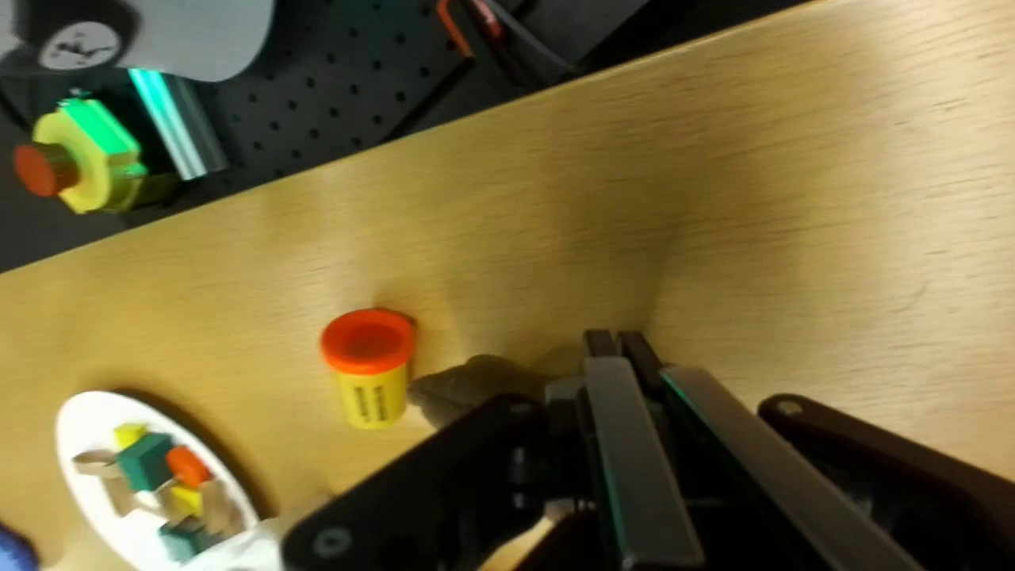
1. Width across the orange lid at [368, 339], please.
4.8 cm
